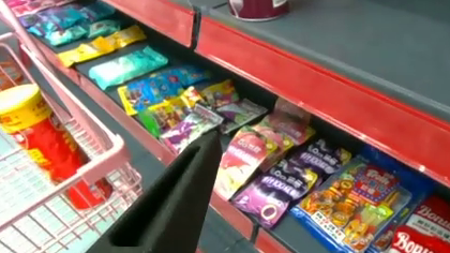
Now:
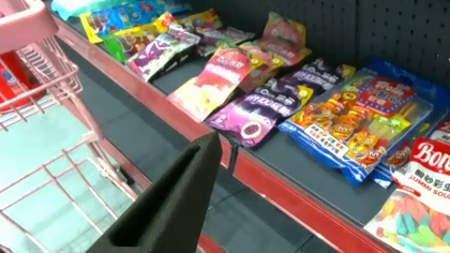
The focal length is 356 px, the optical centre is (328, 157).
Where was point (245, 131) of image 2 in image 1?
[264, 213]
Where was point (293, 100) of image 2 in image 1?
[301, 182]
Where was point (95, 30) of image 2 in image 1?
[132, 104]
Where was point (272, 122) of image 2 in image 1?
[285, 205]
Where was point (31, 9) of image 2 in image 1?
[116, 148]
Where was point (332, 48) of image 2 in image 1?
[331, 125]
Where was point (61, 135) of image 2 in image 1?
hidden
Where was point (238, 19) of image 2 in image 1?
[251, 91]
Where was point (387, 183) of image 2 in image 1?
out of view
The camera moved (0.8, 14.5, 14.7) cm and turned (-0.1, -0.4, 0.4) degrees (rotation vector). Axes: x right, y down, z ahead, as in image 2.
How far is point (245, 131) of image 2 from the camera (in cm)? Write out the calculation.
Match in image 1: (264, 213)
Lens distortion: small
Without the rotation = (264, 213) rotated by (0.1, 0.4, -0.4) degrees = (267, 213)
Shift in y = 213 - 131 = 82 px
Pixels from centre = 213 - 157 = 56 px
Depth = (focal length · move down - pixels from centre · move ahead) / shift = (356 · 14.5 - 56 · 14.7) / 82 = (5162 - 823.2) / 82 = 4338.8 / 82 = 52.9 cm
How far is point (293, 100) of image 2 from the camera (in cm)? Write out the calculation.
Match in image 1: (301, 182)
Lens distortion: small
Without the rotation = (301, 182) rotated by (0.1, 0.4, -0.4) degrees = (304, 182)
Shift in y = 182 - 100 = 82 px
Pixels from centre = 182 - 157 = 25 px
Depth = (focal length · move down - pixels from centre · move ahead) / shift = (356 · 14.5 - 25 · 14.7) / 82 = (5162 - 367.5) / 82 = 4794.5 / 82 = 58.5 cm
